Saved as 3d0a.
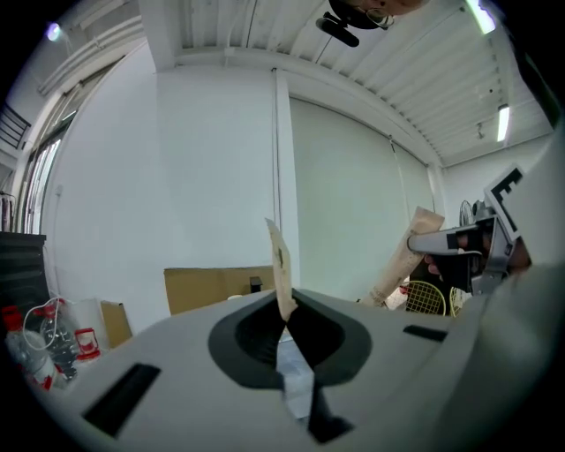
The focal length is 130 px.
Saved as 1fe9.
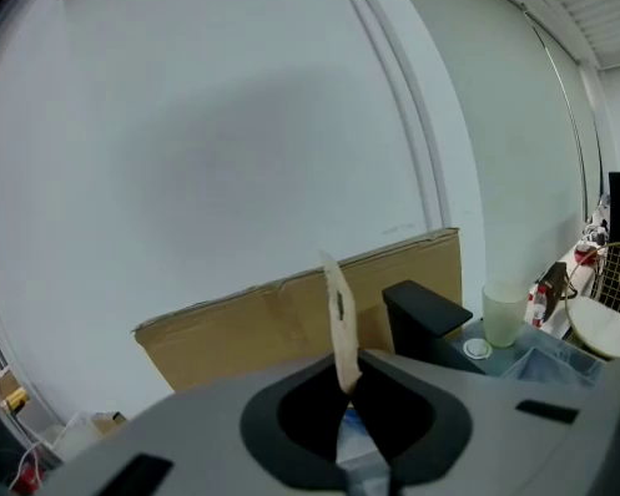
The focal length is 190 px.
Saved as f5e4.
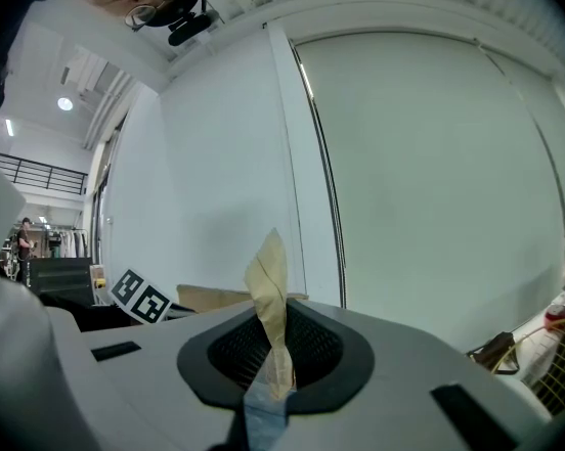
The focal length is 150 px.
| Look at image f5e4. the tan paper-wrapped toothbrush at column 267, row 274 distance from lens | 10 cm |
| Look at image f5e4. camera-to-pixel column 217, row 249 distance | 58 cm |
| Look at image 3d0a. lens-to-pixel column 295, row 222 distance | 72 cm |
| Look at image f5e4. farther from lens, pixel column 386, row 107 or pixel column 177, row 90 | pixel column 177, row 90 |
